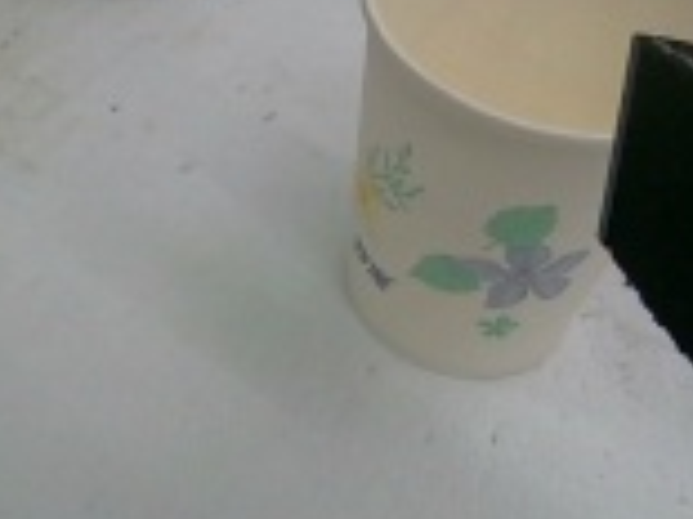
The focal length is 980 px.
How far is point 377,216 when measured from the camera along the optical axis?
0.204 m

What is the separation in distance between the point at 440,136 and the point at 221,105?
118 mm

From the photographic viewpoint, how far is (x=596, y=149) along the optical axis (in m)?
0.166

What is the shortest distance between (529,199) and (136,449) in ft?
0.302

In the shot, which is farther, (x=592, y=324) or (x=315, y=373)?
(x=592, y=324)

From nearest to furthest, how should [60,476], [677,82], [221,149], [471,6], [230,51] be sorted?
1. [677,82]
2. [60,476]
3. [471,6]
4. [221,149]
5. [230,51]

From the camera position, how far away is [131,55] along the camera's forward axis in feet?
0.937

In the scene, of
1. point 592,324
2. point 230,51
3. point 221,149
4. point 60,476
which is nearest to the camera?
point 60,476

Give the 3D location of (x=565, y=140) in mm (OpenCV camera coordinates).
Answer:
(35, -20, 164)

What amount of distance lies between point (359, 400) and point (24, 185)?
102 mm

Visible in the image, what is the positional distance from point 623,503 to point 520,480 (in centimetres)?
2.0

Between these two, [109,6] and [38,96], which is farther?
[109,6]

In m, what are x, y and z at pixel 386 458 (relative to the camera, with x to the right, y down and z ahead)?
(0.007, 0.040, 0.207)

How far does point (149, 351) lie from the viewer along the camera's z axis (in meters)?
0.215

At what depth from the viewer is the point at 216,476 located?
0.198 metres

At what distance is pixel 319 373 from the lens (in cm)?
21.9

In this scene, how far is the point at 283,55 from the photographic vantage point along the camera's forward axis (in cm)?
29.5

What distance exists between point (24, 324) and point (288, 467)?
67mm

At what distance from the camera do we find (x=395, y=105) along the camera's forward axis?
179 millimetres

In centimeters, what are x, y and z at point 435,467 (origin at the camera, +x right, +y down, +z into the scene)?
(1.7, 4.1, 20.8)

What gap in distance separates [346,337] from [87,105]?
0.104 metres

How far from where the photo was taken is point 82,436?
0.653 feet

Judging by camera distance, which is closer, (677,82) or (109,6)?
(677,82)
